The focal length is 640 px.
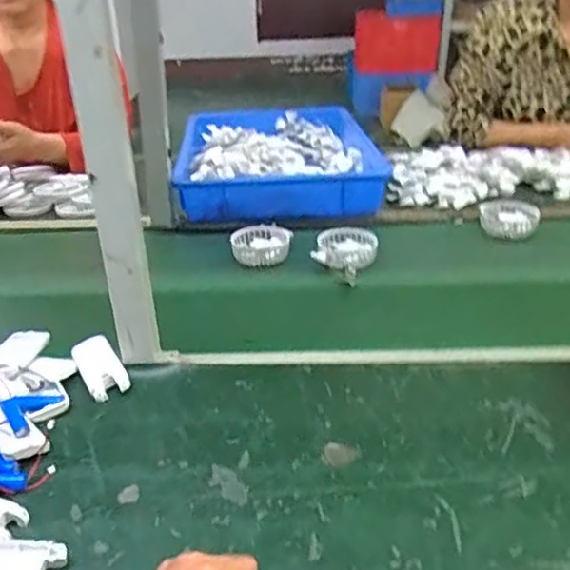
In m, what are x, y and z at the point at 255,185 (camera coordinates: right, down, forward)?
(-0.048, -0.161, 1.043)

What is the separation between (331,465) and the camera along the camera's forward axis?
0.59m

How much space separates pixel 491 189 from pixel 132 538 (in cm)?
86.3

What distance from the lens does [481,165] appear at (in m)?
1.24

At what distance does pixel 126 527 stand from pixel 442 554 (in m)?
0.26

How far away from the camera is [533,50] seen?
1288 mm

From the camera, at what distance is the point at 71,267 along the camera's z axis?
93.3cm

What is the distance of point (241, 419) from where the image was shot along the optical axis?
0.64 meters

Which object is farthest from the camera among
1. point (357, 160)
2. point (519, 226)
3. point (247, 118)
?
point (247, 118)

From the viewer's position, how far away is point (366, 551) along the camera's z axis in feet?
1.67

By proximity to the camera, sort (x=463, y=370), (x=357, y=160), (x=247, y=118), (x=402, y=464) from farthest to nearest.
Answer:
1. (x=247, y=118)
2. (x=357, y=160)
3. (x=463, y=370)
4. (x=402, y=464)

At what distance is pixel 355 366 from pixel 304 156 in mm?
719

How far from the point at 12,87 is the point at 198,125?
0.40m

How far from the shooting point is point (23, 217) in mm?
1138

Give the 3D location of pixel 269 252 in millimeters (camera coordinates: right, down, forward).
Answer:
(-23, -47, 945)

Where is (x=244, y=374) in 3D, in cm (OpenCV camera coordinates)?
(-4.6, 10.0, 70.6)

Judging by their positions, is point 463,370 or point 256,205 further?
point 256,205

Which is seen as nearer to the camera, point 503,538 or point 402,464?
point 503,538

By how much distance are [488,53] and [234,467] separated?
1.05 meters

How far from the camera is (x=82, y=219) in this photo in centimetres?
111.5

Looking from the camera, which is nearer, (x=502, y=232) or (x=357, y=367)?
(x=357, y=367)

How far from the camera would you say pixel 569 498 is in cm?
55.5

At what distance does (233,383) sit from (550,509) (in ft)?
1.07
